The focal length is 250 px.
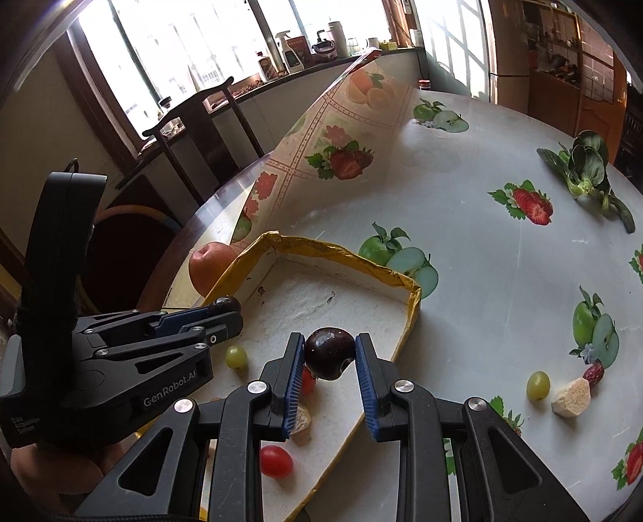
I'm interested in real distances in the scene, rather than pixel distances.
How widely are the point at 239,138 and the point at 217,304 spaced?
1.106 m

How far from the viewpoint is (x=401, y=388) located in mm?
75

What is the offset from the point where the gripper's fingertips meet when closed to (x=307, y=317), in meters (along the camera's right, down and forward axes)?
(-0.023, 0.005, 0.125)

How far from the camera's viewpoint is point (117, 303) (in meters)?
1.093

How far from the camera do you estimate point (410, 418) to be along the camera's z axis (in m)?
0.061

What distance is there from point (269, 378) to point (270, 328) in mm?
179

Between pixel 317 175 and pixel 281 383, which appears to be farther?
pixel 317 175

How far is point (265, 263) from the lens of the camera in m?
0.290

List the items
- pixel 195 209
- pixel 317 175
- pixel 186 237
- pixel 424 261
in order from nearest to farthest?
pixel 424 261 → pixel 317 175 → pixel 186 237 → pixel 195 209

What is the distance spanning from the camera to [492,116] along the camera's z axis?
0.271 metres

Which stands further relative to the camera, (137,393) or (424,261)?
(424,261)

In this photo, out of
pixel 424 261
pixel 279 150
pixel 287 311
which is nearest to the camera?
pixel 424 261

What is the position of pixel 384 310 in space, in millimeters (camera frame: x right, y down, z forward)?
(55, 33, 235)

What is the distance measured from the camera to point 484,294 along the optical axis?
20.6 cm

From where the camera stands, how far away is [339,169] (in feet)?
1.071

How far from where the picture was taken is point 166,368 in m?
0.079

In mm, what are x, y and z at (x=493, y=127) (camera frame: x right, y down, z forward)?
(258, -233, 268)

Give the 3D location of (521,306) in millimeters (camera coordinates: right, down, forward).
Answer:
(189, 29, 186)

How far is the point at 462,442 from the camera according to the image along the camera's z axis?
0.056 m

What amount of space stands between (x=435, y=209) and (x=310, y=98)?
1.171 meters

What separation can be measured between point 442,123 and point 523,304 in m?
0.287

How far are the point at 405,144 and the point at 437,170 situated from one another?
0.067m

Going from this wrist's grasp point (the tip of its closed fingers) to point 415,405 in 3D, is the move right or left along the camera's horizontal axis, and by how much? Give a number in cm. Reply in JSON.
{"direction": "right", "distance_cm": 2.6}

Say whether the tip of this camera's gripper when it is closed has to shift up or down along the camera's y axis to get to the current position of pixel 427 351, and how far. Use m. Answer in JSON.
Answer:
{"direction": "down", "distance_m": 0.031}

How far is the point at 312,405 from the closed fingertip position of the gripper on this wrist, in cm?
10.9

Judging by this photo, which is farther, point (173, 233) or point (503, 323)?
point (173, 233)

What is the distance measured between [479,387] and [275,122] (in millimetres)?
1312
